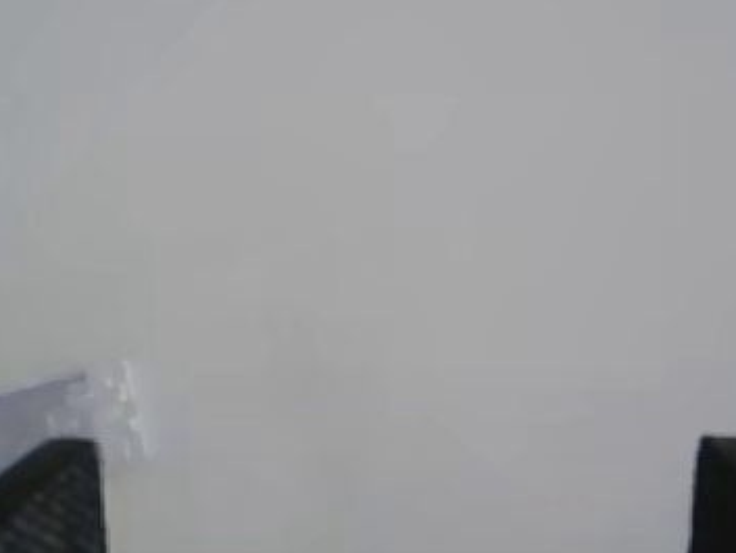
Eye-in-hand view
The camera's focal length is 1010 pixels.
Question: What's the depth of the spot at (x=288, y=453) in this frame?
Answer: 0.357 m

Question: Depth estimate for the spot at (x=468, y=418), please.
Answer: 0.360 m

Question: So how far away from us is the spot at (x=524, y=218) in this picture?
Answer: 0.370 m

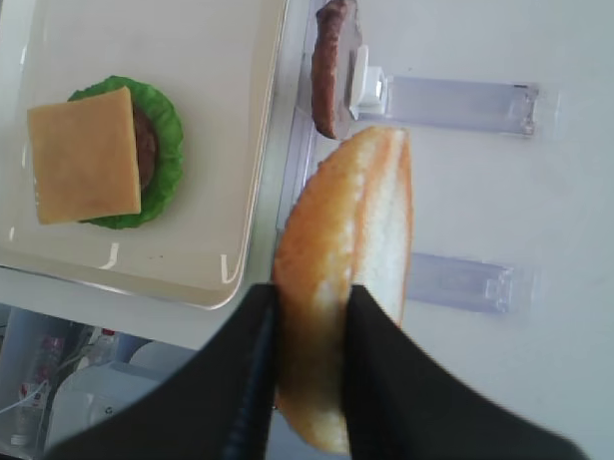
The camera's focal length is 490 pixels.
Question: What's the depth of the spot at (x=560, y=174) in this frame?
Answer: 0.328 m

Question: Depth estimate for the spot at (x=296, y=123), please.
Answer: 0.375 m

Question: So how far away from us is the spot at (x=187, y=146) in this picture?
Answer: 0.394 m

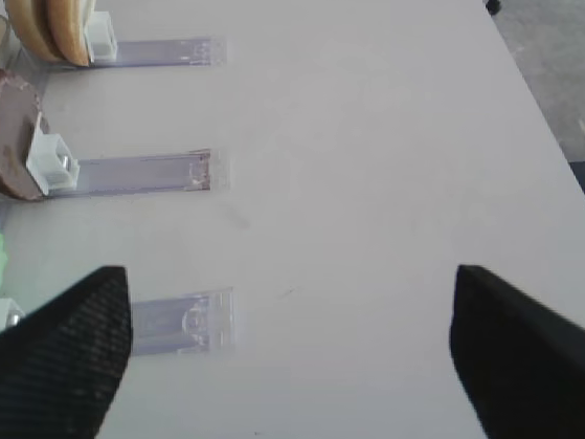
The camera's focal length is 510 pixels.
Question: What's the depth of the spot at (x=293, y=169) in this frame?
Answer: 0.407 m

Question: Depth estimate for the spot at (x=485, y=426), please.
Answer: 0.109 m

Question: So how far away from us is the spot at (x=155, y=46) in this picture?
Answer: 0.489 m

